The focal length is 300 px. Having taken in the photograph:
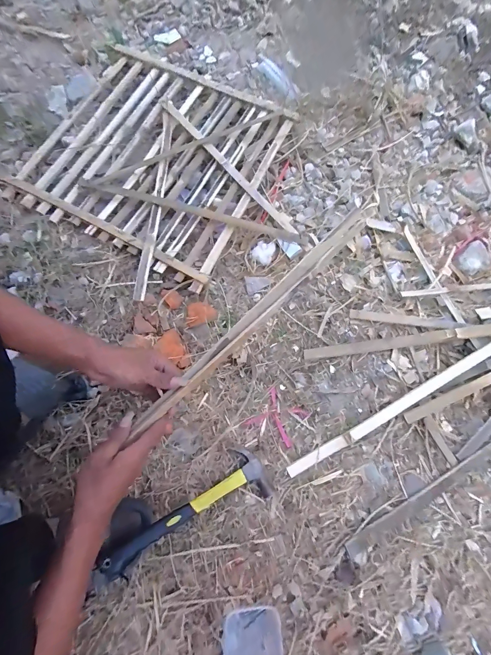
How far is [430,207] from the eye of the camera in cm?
72.4

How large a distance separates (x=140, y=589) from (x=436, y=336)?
677 millimetres

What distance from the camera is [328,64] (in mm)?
773

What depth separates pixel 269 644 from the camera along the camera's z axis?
0.43m

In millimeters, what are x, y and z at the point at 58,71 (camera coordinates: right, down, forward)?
(-486, -667, 777)

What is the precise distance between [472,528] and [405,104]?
95.2cm

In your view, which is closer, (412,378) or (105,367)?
(105,367)

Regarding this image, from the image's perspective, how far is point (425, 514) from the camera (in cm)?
51.3

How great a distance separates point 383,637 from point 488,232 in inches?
32.02

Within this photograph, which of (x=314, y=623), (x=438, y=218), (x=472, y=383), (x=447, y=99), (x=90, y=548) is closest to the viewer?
(x=90, y=548)

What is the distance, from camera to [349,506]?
0.51 metres

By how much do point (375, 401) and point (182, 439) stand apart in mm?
371

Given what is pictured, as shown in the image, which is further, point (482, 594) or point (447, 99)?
point (447, 99)

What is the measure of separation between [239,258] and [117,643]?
2.215 ft

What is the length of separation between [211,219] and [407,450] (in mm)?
601

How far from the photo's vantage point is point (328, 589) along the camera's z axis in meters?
0.47

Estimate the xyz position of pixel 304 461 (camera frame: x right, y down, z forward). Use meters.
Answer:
(0.103, 0.233, 0.520)

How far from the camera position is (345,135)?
755mm

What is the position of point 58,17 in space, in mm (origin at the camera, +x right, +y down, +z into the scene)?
(-508, -838, 809)

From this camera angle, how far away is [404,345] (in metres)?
0.60

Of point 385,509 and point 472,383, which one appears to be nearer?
point 385,509

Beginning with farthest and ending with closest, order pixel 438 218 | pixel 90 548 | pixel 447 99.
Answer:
pixel 447 99, pixel 438 218, pixel 90 548

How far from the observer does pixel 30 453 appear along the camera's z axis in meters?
0.51
